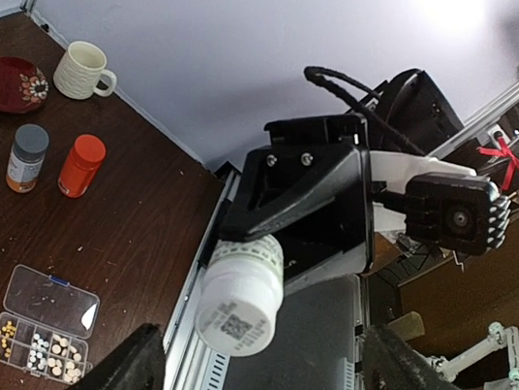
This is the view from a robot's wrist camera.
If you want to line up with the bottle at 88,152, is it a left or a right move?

Left

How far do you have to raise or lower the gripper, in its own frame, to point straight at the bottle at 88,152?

Down 0.063 m

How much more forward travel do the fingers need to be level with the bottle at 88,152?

About 0.342 m

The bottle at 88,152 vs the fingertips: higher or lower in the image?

Higher

